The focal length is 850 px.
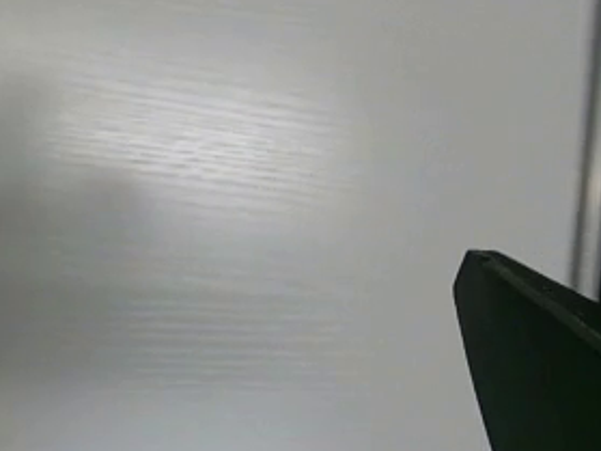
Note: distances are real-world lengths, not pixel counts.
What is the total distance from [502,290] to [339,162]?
0.22m

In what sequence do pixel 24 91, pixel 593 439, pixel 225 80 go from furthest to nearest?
pixel 225 80
pixel 24 91
pixel 593 439

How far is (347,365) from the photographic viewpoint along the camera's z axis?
1.194ft

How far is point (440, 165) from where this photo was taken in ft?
1.21

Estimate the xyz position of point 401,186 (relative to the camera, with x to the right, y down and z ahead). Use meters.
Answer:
(0.042, -0.017, 0.364)

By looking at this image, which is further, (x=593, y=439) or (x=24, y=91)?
(x=24, y=91)

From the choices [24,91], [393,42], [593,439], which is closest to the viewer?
[593,439]

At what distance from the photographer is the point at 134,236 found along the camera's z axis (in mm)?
327

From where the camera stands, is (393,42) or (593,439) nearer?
(593,439)

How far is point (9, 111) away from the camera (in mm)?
306

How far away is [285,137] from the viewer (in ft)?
1.13

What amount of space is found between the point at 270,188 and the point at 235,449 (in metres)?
0.11

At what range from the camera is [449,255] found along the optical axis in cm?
37.5

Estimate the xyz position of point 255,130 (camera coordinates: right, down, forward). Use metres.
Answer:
(-0.019, -0.038, 0.340)

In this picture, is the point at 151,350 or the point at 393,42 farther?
the point at 393,42

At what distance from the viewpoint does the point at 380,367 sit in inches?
14.53

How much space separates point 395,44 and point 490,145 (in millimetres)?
62

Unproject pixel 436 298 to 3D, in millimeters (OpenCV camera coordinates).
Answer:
(57, 31, 375)

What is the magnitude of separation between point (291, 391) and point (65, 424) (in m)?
0.09

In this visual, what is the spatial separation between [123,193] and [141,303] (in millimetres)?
44

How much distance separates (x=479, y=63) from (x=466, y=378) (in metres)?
0.14

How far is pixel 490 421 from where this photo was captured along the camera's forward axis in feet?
0.46

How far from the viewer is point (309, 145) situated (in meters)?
0.35
